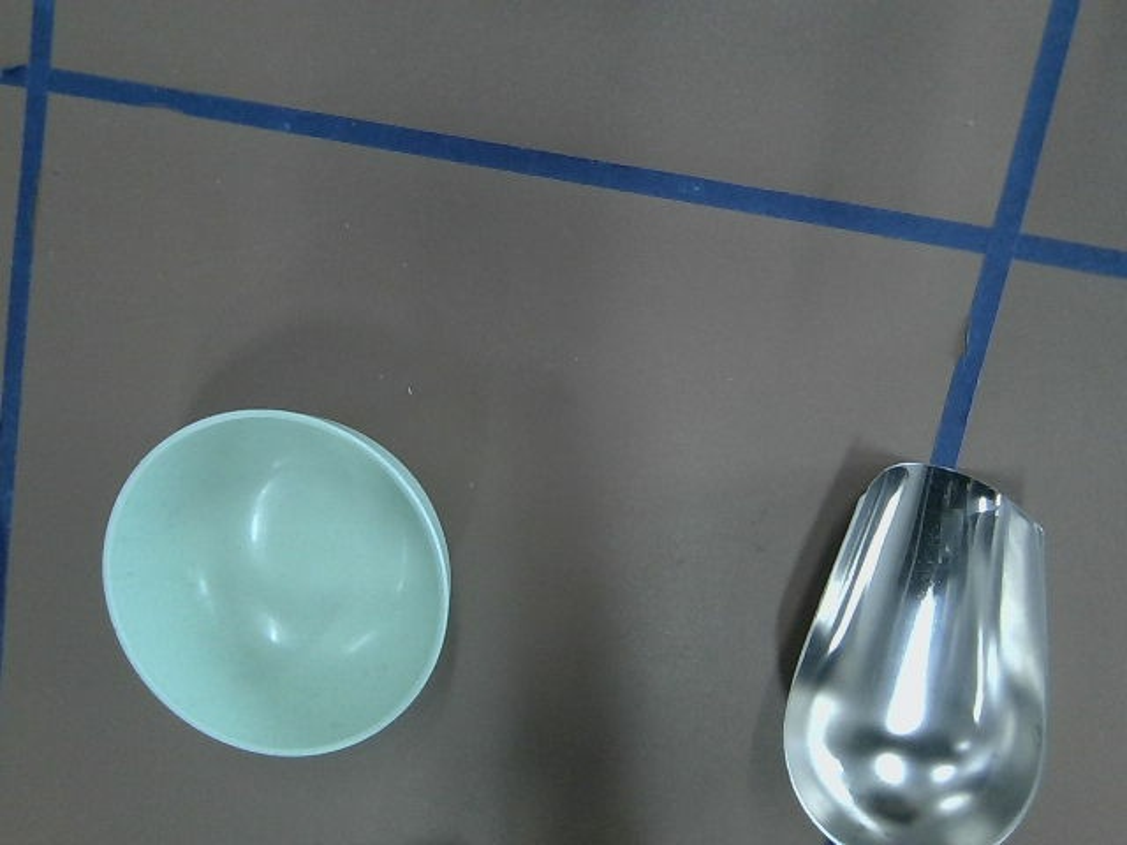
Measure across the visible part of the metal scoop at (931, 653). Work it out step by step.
Physical size ≈ 9.4 cm
Opposite edges: (802, 653), (1048, 653)
Apparent size = 1048 - 802 = 246 px
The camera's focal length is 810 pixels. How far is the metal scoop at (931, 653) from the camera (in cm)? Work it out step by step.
Depth = focal length * physical size / apparent size = 810 * 9.4 / 246 = 31.0 cm
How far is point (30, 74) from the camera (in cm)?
34.1
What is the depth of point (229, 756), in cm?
37.3
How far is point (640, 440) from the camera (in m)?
0.335
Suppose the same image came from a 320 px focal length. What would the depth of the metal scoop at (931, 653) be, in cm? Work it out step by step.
Depth = focal length * physical size / apparent size = 320 * 9.4 / 246 = 12.2 cm
